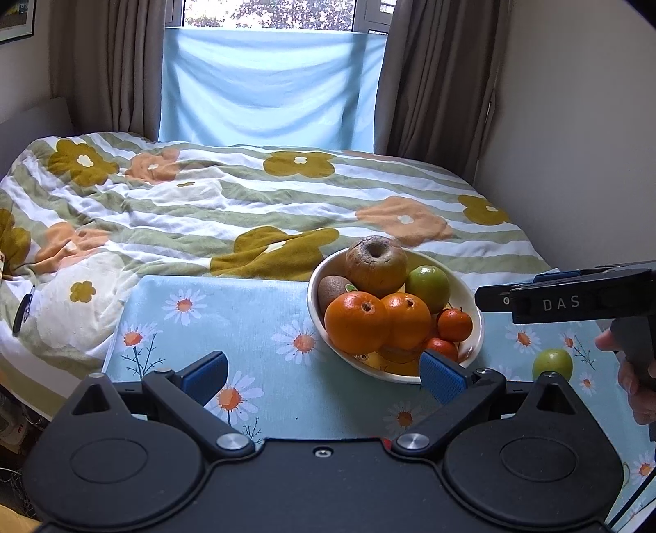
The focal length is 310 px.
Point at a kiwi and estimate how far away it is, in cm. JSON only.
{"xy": [333, 285], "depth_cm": 31.1}
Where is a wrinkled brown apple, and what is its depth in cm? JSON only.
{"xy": [376, 263], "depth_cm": 31.5}
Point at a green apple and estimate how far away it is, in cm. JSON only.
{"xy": [427, 282], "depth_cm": 31.8}
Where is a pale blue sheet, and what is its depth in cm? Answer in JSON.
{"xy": [279, 87], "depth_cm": 125.7}
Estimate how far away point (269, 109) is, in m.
1.323
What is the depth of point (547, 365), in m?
0.263
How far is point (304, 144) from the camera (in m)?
1.455
